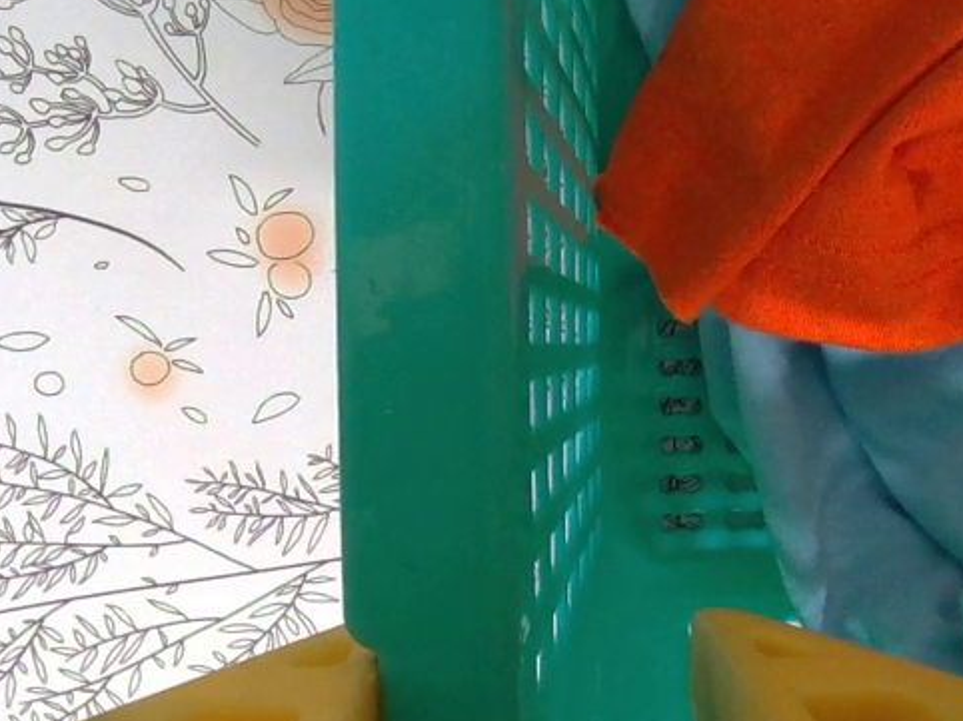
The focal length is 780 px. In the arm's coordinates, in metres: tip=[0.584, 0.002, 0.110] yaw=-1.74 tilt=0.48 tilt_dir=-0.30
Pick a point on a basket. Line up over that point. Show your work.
Basket: pixel (424, 272)
Going straight down, the gripper lands at: (555, 648)
Offset right in the picture ≈ -0.013 m
Offset up in the picture ≈ 0.043 m
Picture right, in the arm's axes = (cos(yaw), sin(yaw)) = (cos(-1.74), sin(-1.74)) = (-0.168, -0.986)
Picture up, in the arm's axes = (-sin(yaw), cos(yaw)) = (0.986, -0.168)
Move = offset right * picture right + offset up * picture up = -0.013 * (-0.168, -0.986) + 0.043 * (0.986, -0.168) = (0.045, 0.006) m
Target = tip + move = (0.584, 0.002) + (0.045, 0.006) = (0.629, 0.008) m
Distance to move = sqrt(0.045^2 + 0.006^2) = 0.045 m
Lined up before moving (within 0.02 m)? 0.045 >= 0.02, so no
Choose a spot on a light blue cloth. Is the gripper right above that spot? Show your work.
Light blue cloth: pixel (940, 474)
Going straight down, the gripper lands at: (555, 648)
Offset right in the picture ≈ 0.072 m
Offset up in the picture ≈ 0.014 m
Picture right, in the arm's axes = (cos(yaw), sin(yaw)) = (cos(-1.74), sin(-1.74)) = (-0.168, -0.986)
Picture up, in the arm's axes = (-sin(yaw), cos(yaw)) = (0.986, -0.168)
Move = offset right * picture right + offset up * picture up = 0.072 * (-0.168, -0.986) + 0.014 * (0.986, -0.168) = (0.002, -0.073) m
Target = tip + move = (0.584, 0.002) + (0.002, -0.073) = (0.586, -0.071) m
Distance to move = sqrt(0.002^2 + (-0.073)^2) = 0.073 m
Lined up (within 0.02 m)? 0.073 >= 0.02, so no
